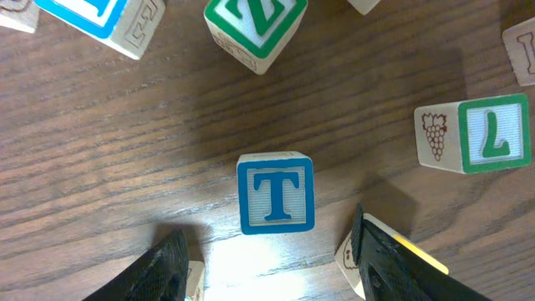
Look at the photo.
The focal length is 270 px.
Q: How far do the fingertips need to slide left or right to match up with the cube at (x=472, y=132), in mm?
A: right by 84 mm
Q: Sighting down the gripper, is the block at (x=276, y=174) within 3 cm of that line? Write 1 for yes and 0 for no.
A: 1
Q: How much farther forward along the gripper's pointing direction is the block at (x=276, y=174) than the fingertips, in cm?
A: 2.0 cm
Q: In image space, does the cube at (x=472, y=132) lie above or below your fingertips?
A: above
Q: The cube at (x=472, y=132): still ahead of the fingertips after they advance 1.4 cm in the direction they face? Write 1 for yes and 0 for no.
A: 1
